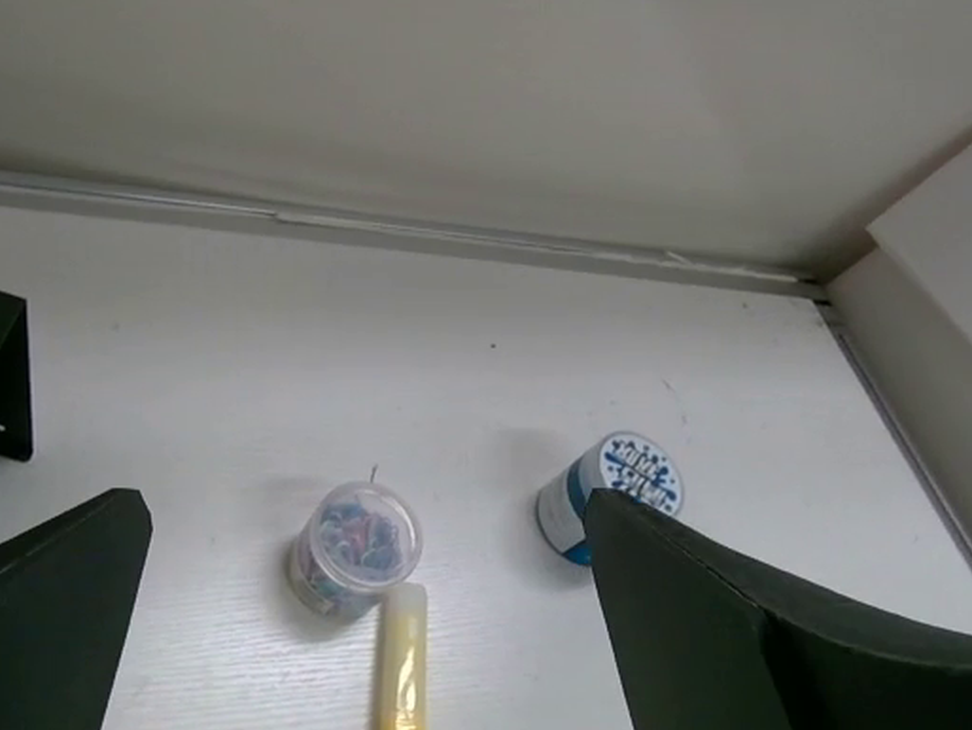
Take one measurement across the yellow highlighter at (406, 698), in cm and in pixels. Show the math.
Real size ≈ 2.4 cm
Endpoints: (379, 698), (425, 699)
Size in pixels = sqrt((425 - 379)^2 + (699 - 698)^2) = 46 px
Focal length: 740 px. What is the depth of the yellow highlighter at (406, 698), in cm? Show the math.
Distance from the camera = focal length * real size / size in pixels = 740 * 2.4 / 46 = 38.6 cm
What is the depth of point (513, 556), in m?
0.468
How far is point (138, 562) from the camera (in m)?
0.148
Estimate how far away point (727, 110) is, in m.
0.566
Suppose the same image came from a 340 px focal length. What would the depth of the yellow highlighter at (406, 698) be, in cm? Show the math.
Distance from the camera = focal length * real size / size in pixels = 340 * 2.4 / 46 = 17.7 cm
